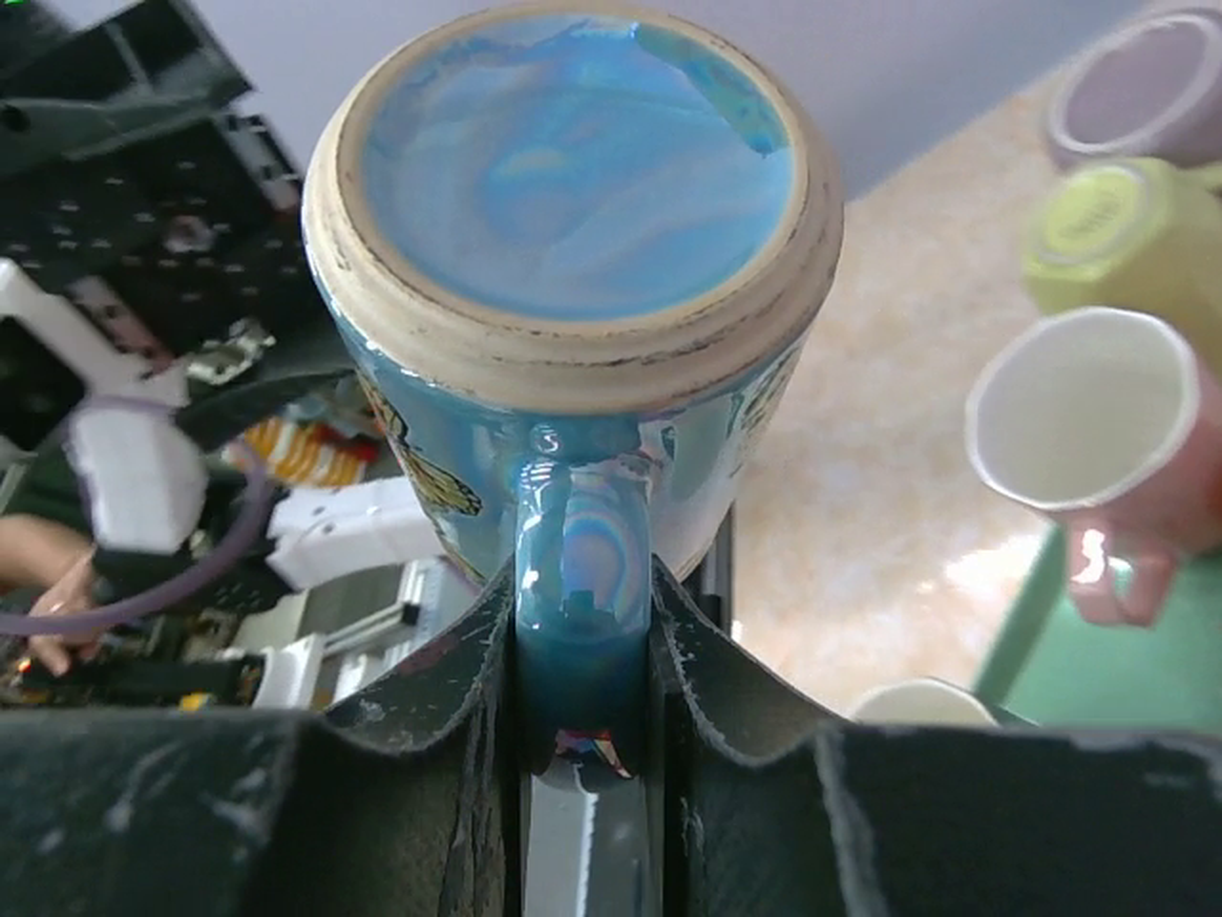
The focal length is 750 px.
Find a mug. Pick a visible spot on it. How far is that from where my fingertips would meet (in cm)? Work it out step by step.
Where the fingertips would meet: at (592, 566), depth ~ 14.9 cm
Mug: at (1096, 411), depth ~ 31.7 cm
Forward = object depth - fingertip depth = 31.7 - 14.9 = 16.8 cm
Right of the fingertips ~ 21.2 cm
Down from the fingertips ~ -4.3 cm
Distance = sqrt(forward**2 + right**2 + down**2) = sqrt(16.8**2 + 21.2**2 + (-4.3)**2) = 27.4 cm
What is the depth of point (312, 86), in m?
0.599
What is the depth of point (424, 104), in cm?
11.7
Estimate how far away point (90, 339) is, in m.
0.286
